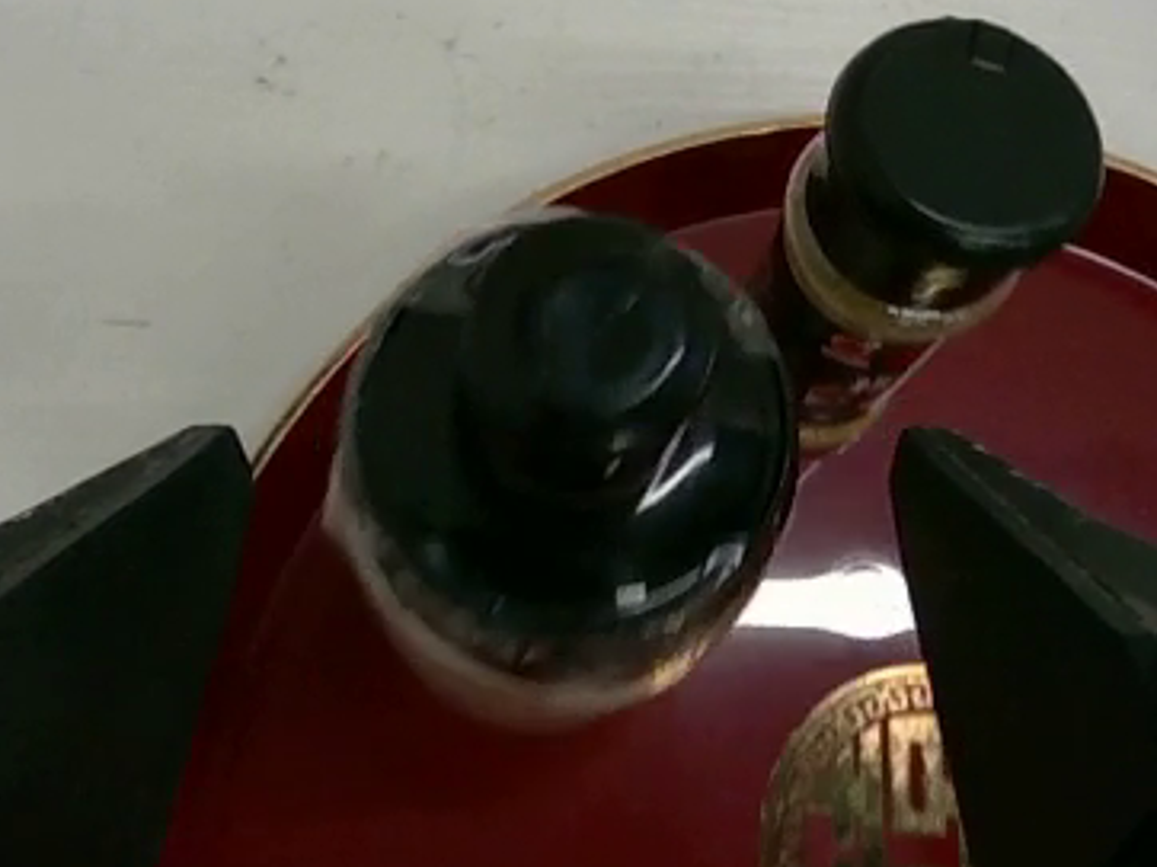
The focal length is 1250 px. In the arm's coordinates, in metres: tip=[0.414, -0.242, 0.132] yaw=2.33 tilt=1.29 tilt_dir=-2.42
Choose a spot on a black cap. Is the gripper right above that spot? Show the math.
Black cap: pixel (596, 331)
Going straight down, the gripper lands at: (563, 457)
Offset right in the picture ~ 0.000 m
Offset up in the picture ~ 0.003 m
Picture right, in the arm's axes = (cos(yaw), sin(yaw)) = (cos(2.33), sin(2.33)) = (-0.688, 0.725)
Picture up, in the arm's axes = (-sin(yaw), cos(yaw)) = (-0.725, -0.688)
Move = offset right * picture right + offset up * picture up = 0.000 * (-0.688, 0.725) + 0.003 * (-0.725, -0.688) = (-0.002, -0.002) m
Goal = tip + move = (0.414, -0.242) + (-0.002, -0.002) = (0.412, -0.244) m
Distance to move = sqrt((-0.002)**2 + (-0.002)**2) = 0.003 m
Lined up (within 0.02 m)? 0.003 < 0.02, so yes
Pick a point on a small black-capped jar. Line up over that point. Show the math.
Small black-capped jar: pixel (567, 459)
Going straight down, the gripper lands at: (563, 457)
Offset right in the picture ~ -0.002 m
Offset up in the picture ~ -0.006 m
Picture right, in the arm's axes = (cos(yaw), sin(yaw)) = (cos(2.33), sin(2.33)) = (-0.688, 0.725)
Picture up, in the arm's axes = (-sin(yaw), cos(yaw)) = (-0.725, -0.688)
Move = offset right * picture right + offset up * picture up = -0.002 * (-0.688, 0.725) + (-0.006) * (-0.725, -0.688) = (0.006, 0.003) m
Goal = tip + move = (0.414, -0.242) + (0.006, 0.003) = (0.420, -0.239) m
Distance to move = sqrt(0.006**2 + 0.003**2) = 0.007 m
Already lined up (within 0.02 m)? 0.007 < 0.02, so yes
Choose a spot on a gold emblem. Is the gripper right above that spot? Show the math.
Gold emblem: pixel (864, 859)
Going straight down, the gripper lands at: (563, 457)
Offset right in the picture ~ 0.073 m
Offset up in the picture ~ -0.044 m
Picture right, in the arm's axes = (cos(yaw), sin(yaw)) = (cos(2.33), sin(2.33)) = (-0.688, 0.725)
Picture up, in the arm's axes = (-sin(yaw), cos(yaw)) = (-0.725, -0.688)
Move = offset right * picture right + offset up * picture up = 0.073 * (-0.688, 0.725) + (-0.044) * (-0.725, -0.688) = (-0.018, 0.083) m
Goal = tip + move = (0.414, -0.242) + (-0.018, 0.083) = (0.396, -0.159) m
Distance to move = sqrt((-0.018)**2 + 0.083**2) = 0.085 m
Lined up (within 0.02 m)? 0.085 >= 0.02, so no
